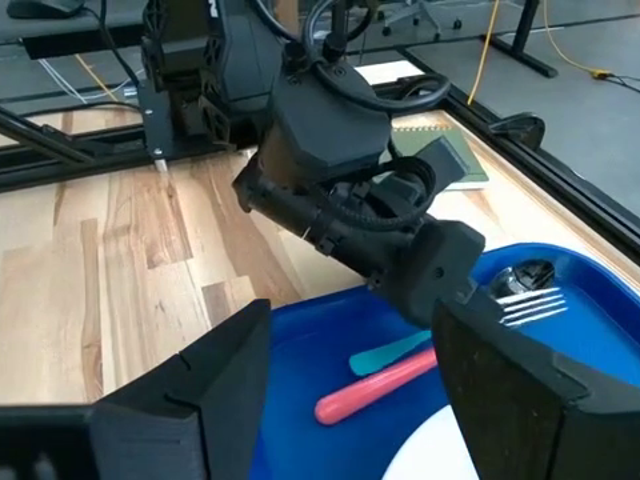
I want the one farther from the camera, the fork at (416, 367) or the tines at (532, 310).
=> In this photo, of the fork at (416, 367) and the tines at (532, 310), the more distant one is the tines.
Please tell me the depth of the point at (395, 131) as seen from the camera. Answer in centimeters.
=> Seen from the camera, the point at (395, 131) lies at a depth of 59.1 cm.
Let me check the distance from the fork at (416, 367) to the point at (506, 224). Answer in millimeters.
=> The actual distance between the fork at (416, 367) and the point at (506, 224) is close to 221 mm.
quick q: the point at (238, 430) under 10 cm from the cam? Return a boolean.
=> true
